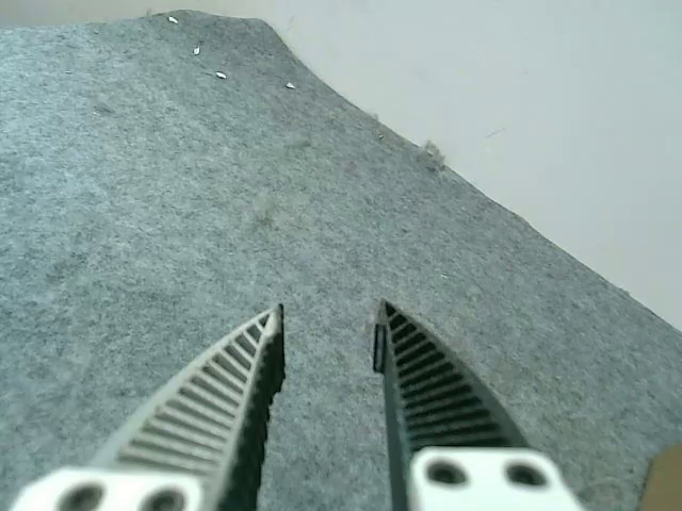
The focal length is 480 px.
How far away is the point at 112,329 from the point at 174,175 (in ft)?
0.420

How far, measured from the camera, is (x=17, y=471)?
0.175 m

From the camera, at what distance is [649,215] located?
38.8cm

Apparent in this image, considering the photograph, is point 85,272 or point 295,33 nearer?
point 85,272

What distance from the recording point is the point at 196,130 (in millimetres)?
365

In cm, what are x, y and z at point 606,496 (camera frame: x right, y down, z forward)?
(14.5, 12.9, 26.1)

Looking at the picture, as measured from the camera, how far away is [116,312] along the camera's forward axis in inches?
9.23

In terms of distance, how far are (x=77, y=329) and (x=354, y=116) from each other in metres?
0.334

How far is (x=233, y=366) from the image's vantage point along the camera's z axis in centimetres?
10.6

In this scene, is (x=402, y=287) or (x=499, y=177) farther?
(x=499, y=177)

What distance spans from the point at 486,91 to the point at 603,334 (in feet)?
0.728

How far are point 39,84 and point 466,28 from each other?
1.088ft

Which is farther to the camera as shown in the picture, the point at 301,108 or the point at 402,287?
the point at 301,108

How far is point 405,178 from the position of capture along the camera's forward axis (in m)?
0.427

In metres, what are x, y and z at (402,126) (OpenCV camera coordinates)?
(0.062, -0.131, 0.476)

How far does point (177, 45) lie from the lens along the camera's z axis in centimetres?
44.4

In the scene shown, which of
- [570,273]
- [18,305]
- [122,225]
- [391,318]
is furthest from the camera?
[570,273]

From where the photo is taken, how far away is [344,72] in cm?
48.8

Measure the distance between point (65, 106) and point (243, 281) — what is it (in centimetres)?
18.4

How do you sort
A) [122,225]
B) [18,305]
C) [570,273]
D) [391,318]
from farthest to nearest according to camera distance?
1. [570,273]
2. [122,225]
3. [18,305]
4. [391,318]

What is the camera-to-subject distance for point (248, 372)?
0.345 feet

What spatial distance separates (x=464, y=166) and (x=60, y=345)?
1.200 ft

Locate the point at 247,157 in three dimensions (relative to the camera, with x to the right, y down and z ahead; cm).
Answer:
(-7.0, -7.7, 36.4)
